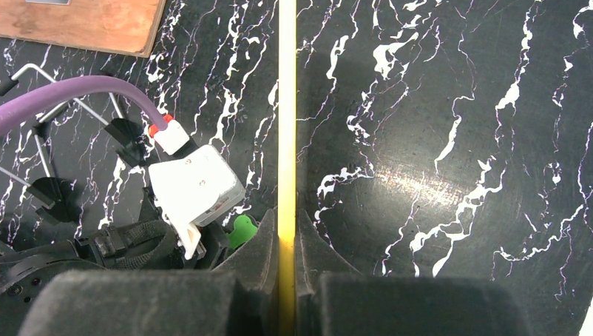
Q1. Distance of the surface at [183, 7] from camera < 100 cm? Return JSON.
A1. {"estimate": true}

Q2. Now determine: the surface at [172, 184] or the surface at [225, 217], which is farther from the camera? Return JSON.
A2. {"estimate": "surface at [225, 217]"}

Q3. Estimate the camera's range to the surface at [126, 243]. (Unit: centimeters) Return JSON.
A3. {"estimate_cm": 23.0}

